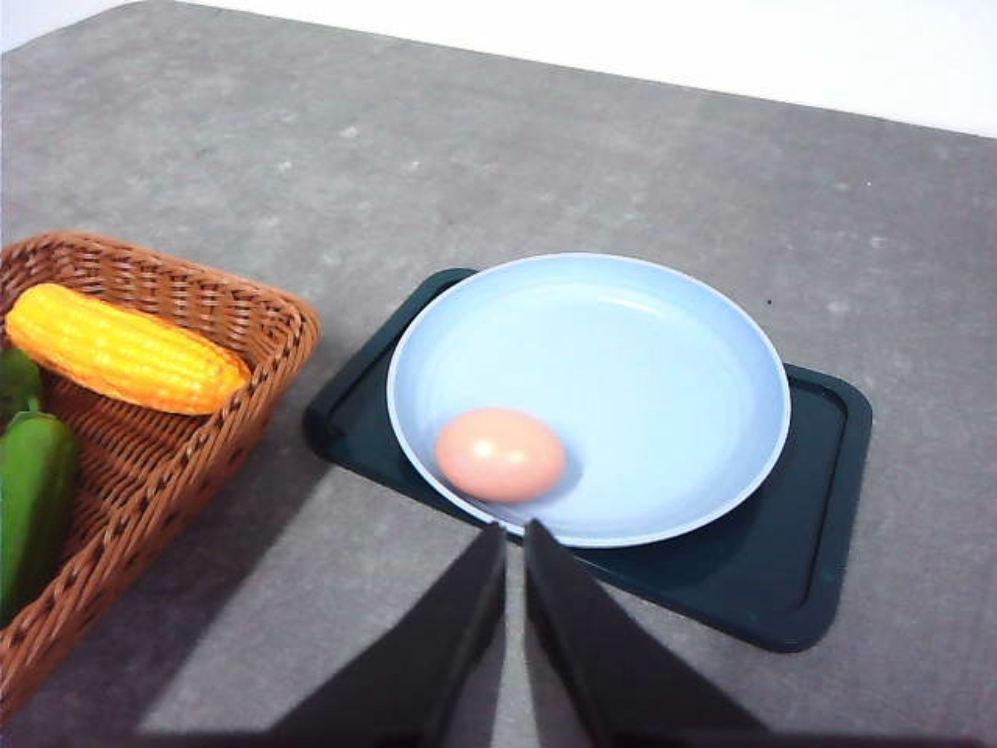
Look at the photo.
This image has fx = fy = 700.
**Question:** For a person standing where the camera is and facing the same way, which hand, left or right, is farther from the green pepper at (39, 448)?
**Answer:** Right.

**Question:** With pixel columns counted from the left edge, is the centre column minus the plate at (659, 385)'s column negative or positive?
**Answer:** Negative.

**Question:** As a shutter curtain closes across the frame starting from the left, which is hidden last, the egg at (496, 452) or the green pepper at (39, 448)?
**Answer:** The egg.

